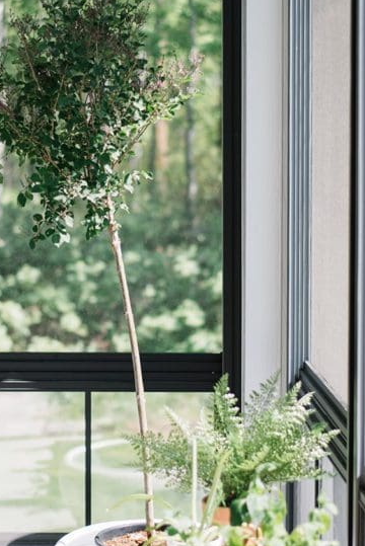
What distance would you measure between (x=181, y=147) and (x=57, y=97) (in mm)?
739

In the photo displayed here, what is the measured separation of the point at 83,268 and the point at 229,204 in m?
0.58

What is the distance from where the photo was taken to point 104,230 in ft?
13.7

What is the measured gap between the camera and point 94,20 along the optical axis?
3.48m

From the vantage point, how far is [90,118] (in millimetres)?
3493

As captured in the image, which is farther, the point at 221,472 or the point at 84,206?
the point at 84,206

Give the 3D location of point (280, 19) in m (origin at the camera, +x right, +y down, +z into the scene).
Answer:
(0.34, -0.88, 3.99)

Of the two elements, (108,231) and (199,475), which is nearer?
(199,475)

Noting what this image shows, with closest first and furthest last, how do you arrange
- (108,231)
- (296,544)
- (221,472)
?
(296,544)
(221,472)
(108,231)

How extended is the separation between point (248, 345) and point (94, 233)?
30.6 inches

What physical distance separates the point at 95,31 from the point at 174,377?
1356 mm

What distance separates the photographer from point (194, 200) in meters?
4.16

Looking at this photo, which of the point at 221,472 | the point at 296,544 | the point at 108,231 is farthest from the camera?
the point at 108,231

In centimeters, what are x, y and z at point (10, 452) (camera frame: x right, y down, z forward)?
(-63, 66, 419)

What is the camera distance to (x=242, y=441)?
121 inches

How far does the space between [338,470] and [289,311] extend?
0.89 meters

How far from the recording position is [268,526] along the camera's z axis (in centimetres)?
245

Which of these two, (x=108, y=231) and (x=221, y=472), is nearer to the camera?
(x=221, y=472)

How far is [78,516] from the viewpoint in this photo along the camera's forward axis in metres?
4.21

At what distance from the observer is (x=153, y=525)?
133 inches

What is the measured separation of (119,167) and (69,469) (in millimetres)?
1126

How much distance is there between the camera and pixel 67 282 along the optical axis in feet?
13.7

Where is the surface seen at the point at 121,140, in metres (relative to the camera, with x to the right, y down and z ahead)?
(-0.19, -0.41, 3.55)
